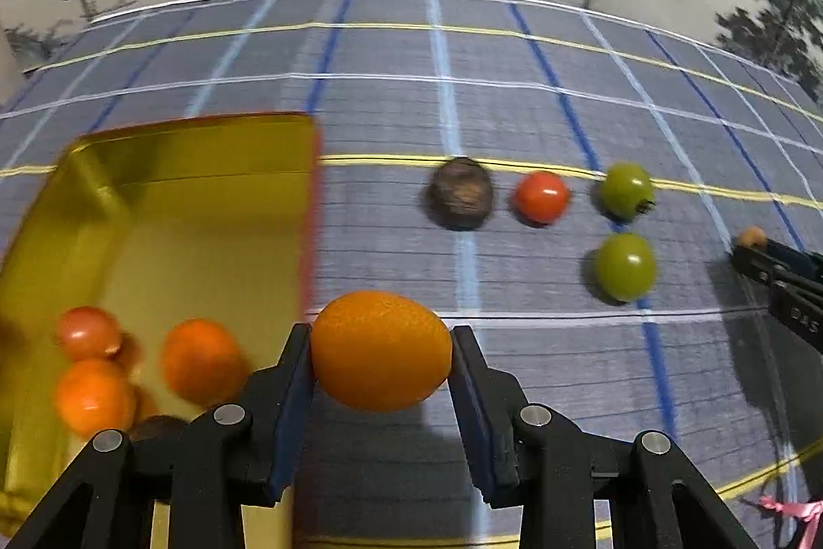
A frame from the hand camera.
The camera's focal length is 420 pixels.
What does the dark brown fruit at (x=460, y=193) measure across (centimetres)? That'd be about 3.8 centimetres.
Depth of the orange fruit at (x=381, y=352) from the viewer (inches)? It's 3.9 inches away.
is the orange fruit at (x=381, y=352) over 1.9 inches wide no
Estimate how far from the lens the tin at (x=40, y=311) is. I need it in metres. I'd say 0.185 metres.
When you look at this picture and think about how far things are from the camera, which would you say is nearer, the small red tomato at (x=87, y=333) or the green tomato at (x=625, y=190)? The small red tomato.
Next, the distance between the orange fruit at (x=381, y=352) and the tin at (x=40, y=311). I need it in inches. The distance is about 8.7 inches.
